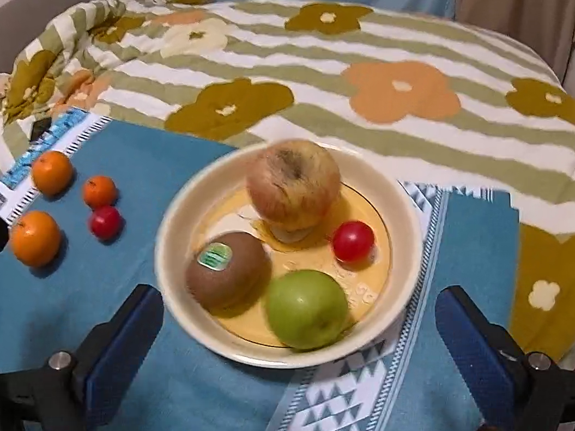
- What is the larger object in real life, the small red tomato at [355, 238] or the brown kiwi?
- The brown kiwi.
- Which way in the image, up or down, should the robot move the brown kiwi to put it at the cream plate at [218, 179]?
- Up.
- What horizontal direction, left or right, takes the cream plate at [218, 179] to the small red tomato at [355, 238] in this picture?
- Right.
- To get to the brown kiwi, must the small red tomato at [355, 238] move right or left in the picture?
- Left.
